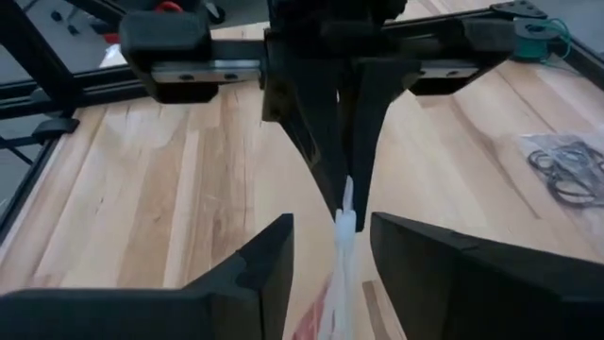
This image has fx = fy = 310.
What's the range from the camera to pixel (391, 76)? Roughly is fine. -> 0.14 m
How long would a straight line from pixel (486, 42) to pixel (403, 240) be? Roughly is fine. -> 0.12 m
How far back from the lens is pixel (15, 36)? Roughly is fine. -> 0.38 m
